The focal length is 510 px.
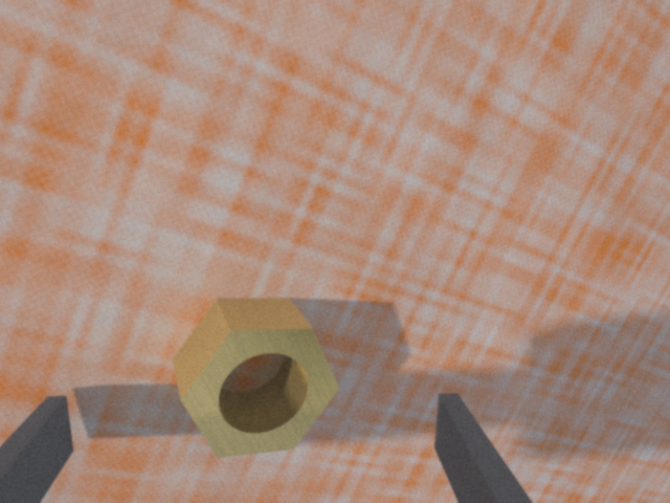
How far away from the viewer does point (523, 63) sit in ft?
0.523

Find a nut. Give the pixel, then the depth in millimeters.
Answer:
(266, 405), 152 millimeters

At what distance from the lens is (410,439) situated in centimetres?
19.3

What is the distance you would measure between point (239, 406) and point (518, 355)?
0.361 feet

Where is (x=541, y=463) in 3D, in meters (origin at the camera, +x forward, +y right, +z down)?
(0.228, 0.088, 0.091)

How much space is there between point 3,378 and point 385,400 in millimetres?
119

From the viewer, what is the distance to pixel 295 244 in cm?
14.9

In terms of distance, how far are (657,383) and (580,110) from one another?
0.456 feet

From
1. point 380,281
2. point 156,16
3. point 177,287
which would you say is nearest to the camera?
point 156,16

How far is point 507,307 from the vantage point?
0.190 m

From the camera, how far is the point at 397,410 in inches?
7.31

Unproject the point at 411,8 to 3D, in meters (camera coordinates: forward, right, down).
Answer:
(0.140, 0.020, -0.065)

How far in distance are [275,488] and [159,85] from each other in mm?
136

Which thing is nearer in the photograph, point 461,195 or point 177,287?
point 177,287

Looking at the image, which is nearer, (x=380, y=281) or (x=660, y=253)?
(x=380, y=281)

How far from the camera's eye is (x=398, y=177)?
155 mm

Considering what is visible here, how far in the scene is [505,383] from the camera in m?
0.203

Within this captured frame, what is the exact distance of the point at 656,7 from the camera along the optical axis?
0.172 meters
